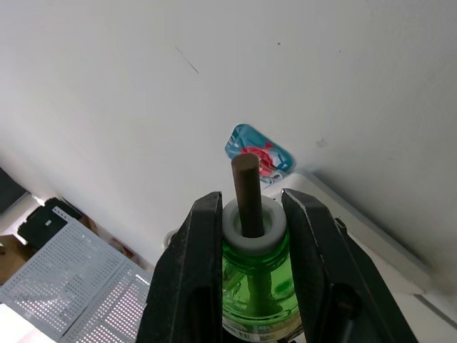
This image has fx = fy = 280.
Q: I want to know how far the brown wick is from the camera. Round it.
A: 8 cm
